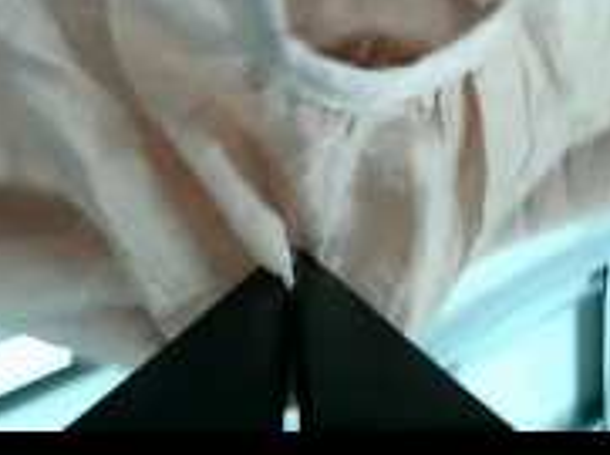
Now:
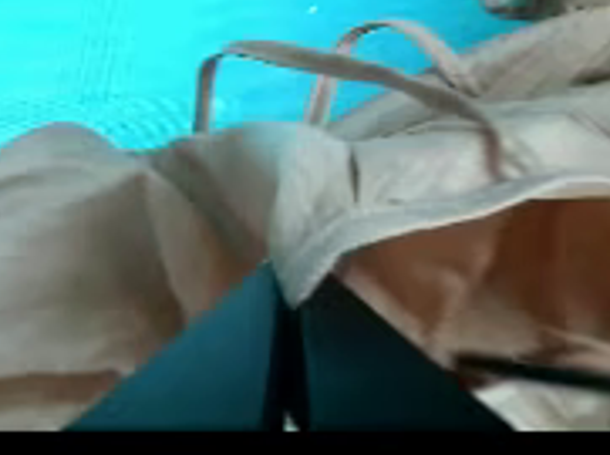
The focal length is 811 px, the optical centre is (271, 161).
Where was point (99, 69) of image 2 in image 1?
out of view
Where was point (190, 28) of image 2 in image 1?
out of view
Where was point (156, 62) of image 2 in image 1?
out of view
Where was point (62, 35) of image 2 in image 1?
out of view
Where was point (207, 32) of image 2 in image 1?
out of view
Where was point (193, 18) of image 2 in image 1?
out of view
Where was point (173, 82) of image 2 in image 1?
out of view
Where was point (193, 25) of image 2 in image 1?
out of view
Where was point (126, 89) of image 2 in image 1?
out of view
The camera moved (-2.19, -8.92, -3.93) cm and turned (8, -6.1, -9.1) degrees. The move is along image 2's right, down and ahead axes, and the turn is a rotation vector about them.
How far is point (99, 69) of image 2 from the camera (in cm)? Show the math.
Match in image 1: out of view, so can't triangulate
Estimated depth ≈ 27.3 cm
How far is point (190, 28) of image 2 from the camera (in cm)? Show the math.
Match in image 1: out of view, so can't triangulate
Estimated depth ≈ 28.4 cm
